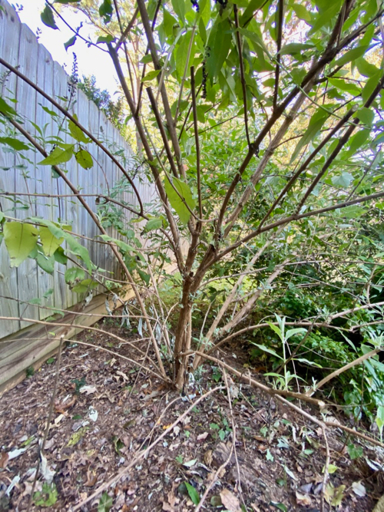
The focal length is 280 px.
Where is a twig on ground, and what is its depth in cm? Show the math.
Pixel: (342, 370)
Edge pixels: (306, 393), (382, 348)
Size in pixels = √((382 − 306)² + (393 − 348)²) = 88 px
True size ≈ 30.6 cm
Depth = focal length × true size ÷ size in pixels = 280 × 30.6 ÷ 88 = 97.4 cm
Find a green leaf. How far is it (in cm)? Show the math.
Pixel: (218, 47)
Edge pixels: (212, 78), (224, 20)
Size in pixels = √((224 − 212)² + (78 − 20)²) = 59 px
True size ≈ 13.8 cm
Depth = focal length × true size ÷ size in pixels = 280 × 13.8 ÷ 59 = 65.5 cm
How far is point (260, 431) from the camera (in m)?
1.376
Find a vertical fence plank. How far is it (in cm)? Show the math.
Pixel: (29, 167)
Edge pixels: (24, 326), (27, 27)
Size in pixels = √((27 − 24)² + (326 − 27)²) = 299 px
True size ≈ 171.1 cm
Depth = focal length × true size ÷ size in pixels = 280 × 171.1 ÷ 299 = 160.2 cm
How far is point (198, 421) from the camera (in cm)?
140.6
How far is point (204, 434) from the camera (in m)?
1.337
